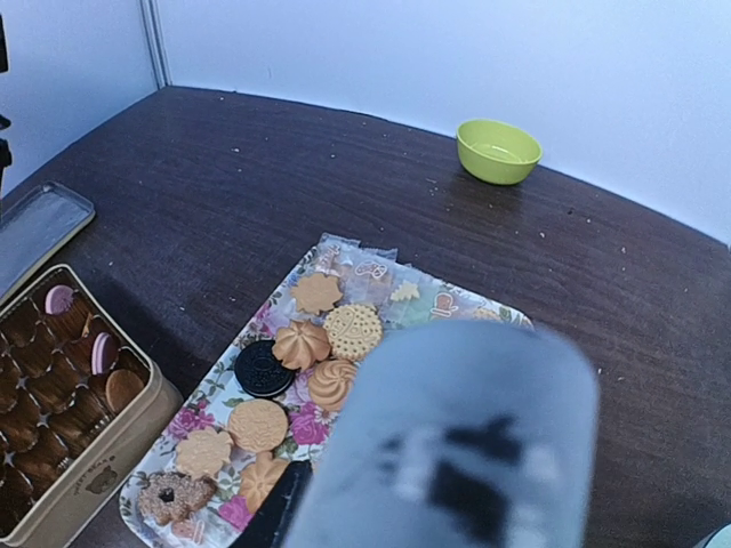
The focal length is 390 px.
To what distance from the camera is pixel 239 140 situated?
52.1cm

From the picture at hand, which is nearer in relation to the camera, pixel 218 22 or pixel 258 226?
pixel 258 226

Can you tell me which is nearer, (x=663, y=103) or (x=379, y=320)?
(x=379, y=320)

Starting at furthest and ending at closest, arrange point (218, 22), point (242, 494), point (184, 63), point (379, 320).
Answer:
point (184, 63) → point (218, 22) → point (379, 320) → point (242, 494)

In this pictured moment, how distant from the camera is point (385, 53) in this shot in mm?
522

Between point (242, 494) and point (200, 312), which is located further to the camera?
point (200, 312)

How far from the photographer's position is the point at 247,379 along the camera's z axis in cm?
26.8

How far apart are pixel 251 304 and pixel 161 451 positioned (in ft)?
0.49

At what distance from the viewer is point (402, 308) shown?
31.3 centimetres

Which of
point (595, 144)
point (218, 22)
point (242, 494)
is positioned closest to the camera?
point (242, 494)

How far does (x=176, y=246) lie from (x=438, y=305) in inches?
10.69

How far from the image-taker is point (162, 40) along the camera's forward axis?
651mm

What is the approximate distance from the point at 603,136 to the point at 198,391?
22.69 inches

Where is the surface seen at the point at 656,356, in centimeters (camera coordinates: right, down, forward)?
(27.9, 8.4, 30.2)

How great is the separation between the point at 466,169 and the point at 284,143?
251 millimetres

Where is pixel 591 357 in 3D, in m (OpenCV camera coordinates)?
(0.197, 0.078, 0.303)

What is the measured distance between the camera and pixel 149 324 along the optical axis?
30.7 cm

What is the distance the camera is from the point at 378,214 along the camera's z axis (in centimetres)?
41.7

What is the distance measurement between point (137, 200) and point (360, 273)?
31.4 cm

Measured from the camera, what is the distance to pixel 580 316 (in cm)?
33.5

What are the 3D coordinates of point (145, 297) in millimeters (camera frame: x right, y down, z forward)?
(-215, 25, 327)

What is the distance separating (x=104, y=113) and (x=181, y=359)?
2.140ft

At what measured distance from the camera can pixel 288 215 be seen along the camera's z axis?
16.16 inches
